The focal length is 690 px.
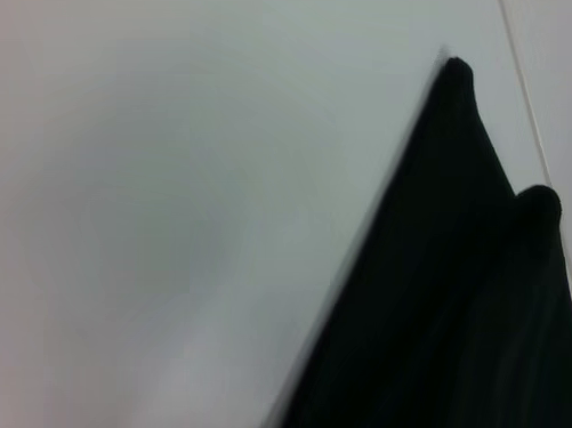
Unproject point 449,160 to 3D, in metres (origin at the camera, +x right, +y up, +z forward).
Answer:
(0.065, 0.021, 0.280)

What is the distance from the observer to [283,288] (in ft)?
0.659

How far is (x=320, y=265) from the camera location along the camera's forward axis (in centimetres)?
21.5

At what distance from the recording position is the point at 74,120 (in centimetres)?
14.3

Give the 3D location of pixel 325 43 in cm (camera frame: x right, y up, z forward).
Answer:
(1.2, 5.3, 21.8)

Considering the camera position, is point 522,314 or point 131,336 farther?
point 522,314

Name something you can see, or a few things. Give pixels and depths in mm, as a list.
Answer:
- shirt (468, 329): 258 mm

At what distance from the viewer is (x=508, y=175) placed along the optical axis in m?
0.340

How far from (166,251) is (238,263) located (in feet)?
0.087

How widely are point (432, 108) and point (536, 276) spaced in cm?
8.0

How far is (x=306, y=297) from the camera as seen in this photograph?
8.25 inches

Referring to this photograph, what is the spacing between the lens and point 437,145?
0.893 ft

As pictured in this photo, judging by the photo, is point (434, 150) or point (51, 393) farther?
point (434, 150)

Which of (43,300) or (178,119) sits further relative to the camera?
(178,119)

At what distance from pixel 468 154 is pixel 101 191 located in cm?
18.5

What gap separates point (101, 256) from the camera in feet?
0.487

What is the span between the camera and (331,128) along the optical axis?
221 mm

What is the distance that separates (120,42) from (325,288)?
0.102 metres
